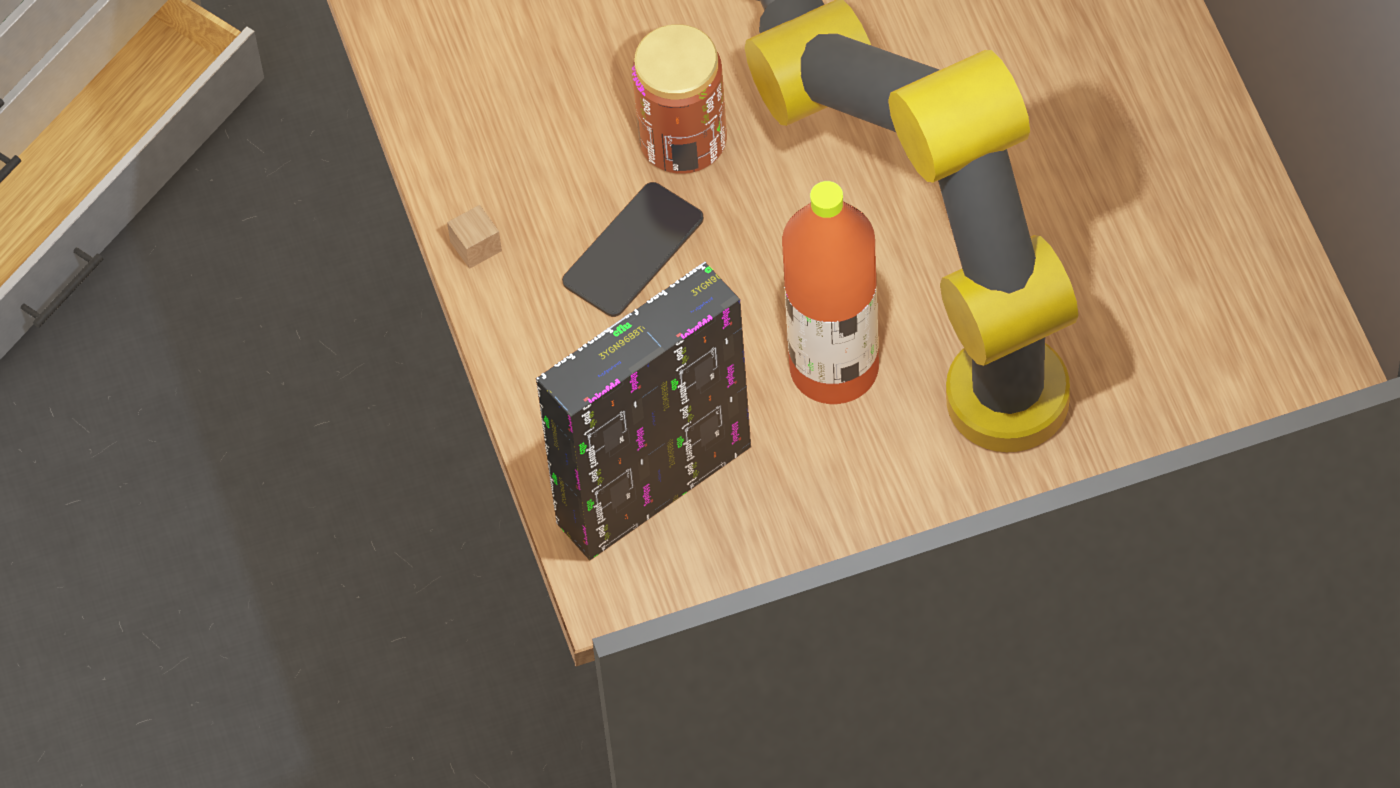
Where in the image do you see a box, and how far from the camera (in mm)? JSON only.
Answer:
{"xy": [646, 410], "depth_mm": 4784}

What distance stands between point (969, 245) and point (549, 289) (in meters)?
0.51

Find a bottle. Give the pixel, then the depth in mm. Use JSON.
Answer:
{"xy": [831, 298], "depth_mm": 4837}

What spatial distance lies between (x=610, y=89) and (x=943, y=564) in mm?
811

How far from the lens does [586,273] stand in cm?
508.7

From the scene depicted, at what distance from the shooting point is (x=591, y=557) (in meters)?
4.93

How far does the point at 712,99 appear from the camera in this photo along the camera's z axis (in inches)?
199.14

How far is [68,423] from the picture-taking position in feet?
19.90

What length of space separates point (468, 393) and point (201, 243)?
394 mm

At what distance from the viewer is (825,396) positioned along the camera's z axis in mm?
4996

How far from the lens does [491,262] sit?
5.11 m

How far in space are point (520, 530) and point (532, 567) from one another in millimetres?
52

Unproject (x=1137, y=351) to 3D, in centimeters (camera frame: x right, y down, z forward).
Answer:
(42.9, -4.2, 502.2)

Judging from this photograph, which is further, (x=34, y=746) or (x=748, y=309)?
(x=34, y=746)

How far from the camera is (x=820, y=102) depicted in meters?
4.90

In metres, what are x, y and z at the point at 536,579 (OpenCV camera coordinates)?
(-0.189, 0.215, 5.930)

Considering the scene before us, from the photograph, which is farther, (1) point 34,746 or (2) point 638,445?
(1) point 34,746

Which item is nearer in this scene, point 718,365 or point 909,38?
point 718,365

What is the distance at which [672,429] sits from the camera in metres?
4.85
